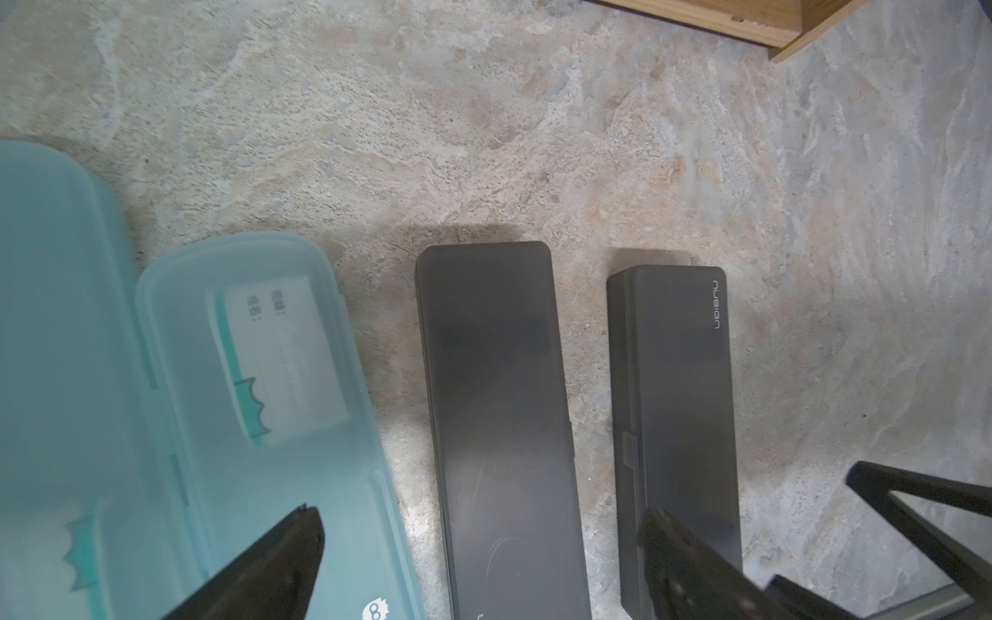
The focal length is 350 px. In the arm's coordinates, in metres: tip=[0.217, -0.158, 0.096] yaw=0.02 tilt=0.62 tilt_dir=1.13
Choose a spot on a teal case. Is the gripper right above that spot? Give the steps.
Teal case: at (187, 416)
Where the gripper would land: (439, 452)
Gap right in the picture: about -0.098 m
Gap up in the picture: about 0.020 m
Picture right, in the arm's axes = (cos(yaw), sin(yaw)) = (cos(0.02), sin(0.02)) = (1.000, 0.020)
Picture up, in the arm's axes = (-sin(yaw), cos(yaw)) = (-0.020, 1.000)
Move = gap right * picture right + gap up * picture up = -0.098 * (1.000, 0.020) + 0.020 * (-0.020, 1.000) = (-0.098, 0.018) m
Goal = tip + move = (0.217, -0.158) + (-0.098, 0.018) = (0.119, -0.140) m
Length of the move = sqrt((-0.098)^2 + 0.018^2) = 0.100 m
Lined up (within 0.02 m)? 0.100 >= 0.02, so no
